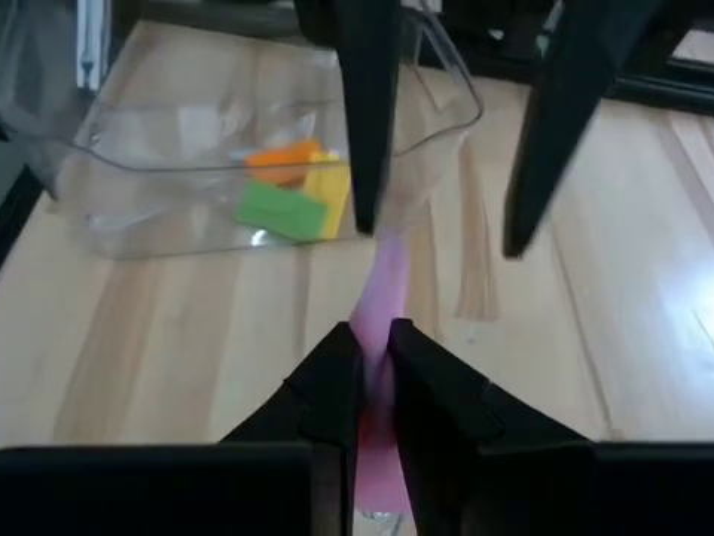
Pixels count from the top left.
Depth of the pink handle at (384, 283) from the viewer? Reply in plain English.
=> The camera is 10.9 centimetres from the pink handle at (384, 283).
Depth reading at pixel (275, 173)? Reply in plain English.
=> Roughly 26.0 centimetres from the viewpoint.
Work out how far pixel (258, 414) is from the camera's viewpoint. Reply in plain English.
=> Looks like 6.5 centimetres.
